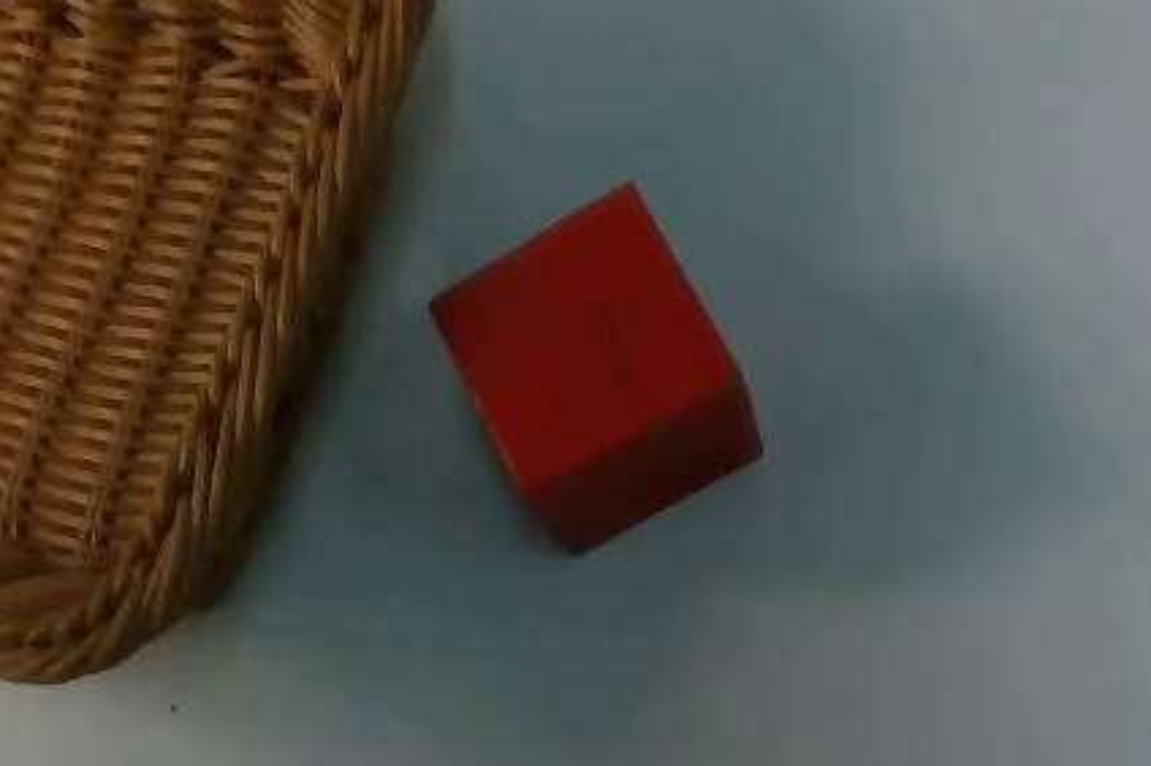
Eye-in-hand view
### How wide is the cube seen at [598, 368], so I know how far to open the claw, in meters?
0.048 m, roughly.

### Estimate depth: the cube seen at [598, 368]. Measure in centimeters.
Roughly 32.6 cm from the viewpoint.

